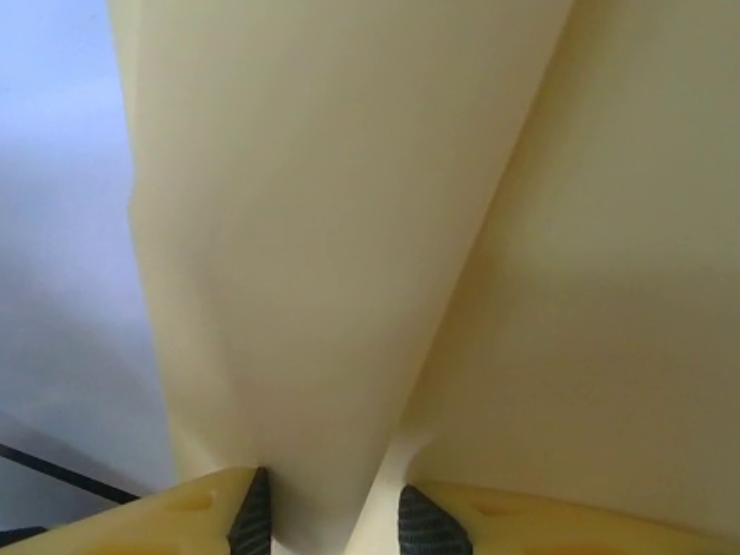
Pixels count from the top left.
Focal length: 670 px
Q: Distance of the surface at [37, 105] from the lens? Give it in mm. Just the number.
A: 88
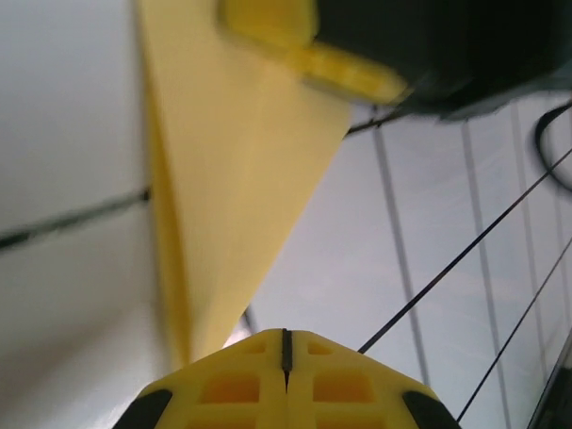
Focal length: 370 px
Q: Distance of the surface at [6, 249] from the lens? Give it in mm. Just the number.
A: 88
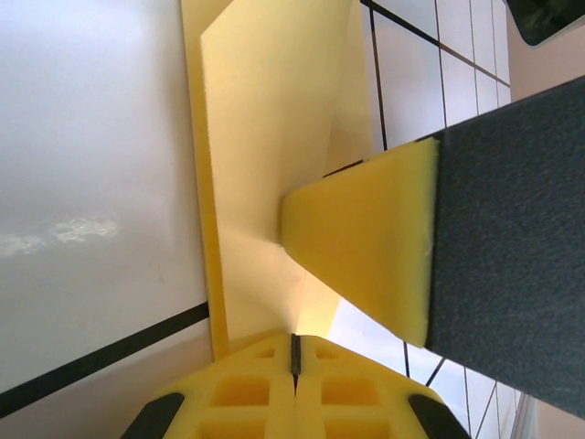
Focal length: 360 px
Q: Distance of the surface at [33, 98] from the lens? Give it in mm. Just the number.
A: 62
